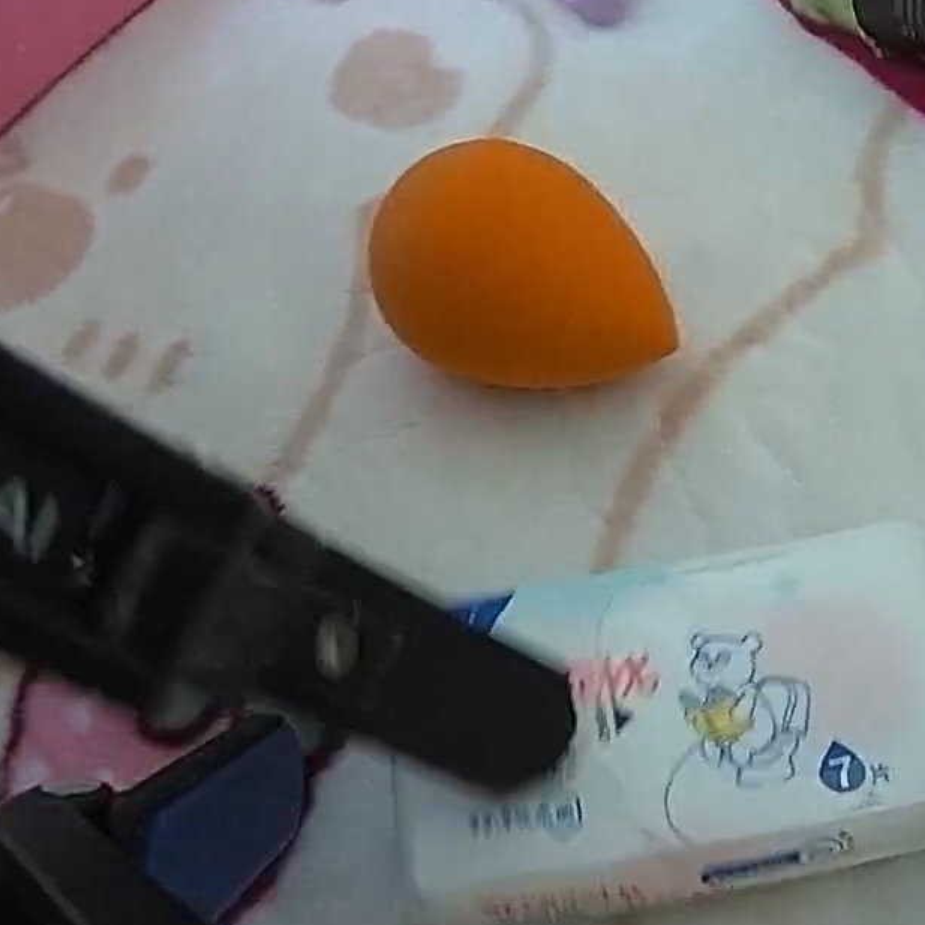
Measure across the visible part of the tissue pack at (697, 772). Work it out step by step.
True span ≈ 4.1 cm
Endpoints: (662, 570), (719, 890)
Apparent span = √((719 − 662)² + (890 − 570)²) = 325 px
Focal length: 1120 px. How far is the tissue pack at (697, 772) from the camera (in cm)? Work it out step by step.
Depth = focal length × true span / apparent span = 1120 × 4.1 / 325 = 14.1 cm
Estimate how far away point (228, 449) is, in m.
0.193
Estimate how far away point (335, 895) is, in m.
0.148
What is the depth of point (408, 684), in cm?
11.5
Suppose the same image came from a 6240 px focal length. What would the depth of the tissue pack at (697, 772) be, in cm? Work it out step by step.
Depth = focal length × true span / apparent span = 6240 × 4.1 / 325 = 78.7 cm
